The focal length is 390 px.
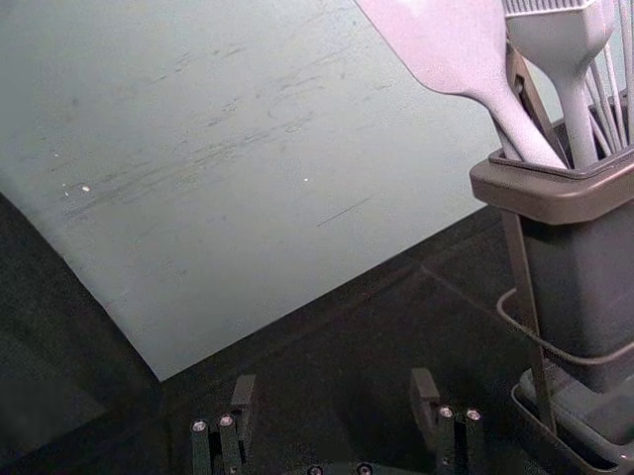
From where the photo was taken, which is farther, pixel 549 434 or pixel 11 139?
pixel 11 139

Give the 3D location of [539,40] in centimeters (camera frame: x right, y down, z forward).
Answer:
(7.6, -6.6, 13.4)

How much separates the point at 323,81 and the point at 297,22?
9.9 cm

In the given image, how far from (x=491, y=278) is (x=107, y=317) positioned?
56.7 centimetres

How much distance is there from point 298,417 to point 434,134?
615mm

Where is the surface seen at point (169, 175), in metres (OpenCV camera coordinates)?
(-0.236, -0.089, 0.619)

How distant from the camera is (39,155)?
1.816 ft

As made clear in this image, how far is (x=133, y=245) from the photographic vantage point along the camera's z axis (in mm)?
629

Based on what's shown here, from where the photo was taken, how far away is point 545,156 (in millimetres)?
154

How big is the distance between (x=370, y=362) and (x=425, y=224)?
1.743 ft

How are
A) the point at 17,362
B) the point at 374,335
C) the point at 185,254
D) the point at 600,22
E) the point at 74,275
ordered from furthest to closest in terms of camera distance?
the point at 185,254
the point at 74,275
the point at 17,362
the point at 374,335
the point at 600,22

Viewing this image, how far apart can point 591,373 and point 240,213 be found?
0.57 meters

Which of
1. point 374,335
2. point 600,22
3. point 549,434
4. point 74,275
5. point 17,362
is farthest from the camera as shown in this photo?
point 74,275

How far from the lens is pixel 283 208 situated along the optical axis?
698 millimetres

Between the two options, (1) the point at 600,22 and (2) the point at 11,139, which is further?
(2) the point at 11,139

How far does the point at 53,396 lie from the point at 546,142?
66.6cm

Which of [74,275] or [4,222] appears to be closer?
[4,222]

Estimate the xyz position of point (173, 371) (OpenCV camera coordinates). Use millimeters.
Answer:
(-265, 257, 712)

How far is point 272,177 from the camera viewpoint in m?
0.68

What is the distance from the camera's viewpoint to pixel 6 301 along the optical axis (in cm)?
51.8

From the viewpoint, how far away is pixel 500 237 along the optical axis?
415 millimetres

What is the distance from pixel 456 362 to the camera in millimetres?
298

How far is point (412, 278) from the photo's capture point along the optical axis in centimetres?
40.4
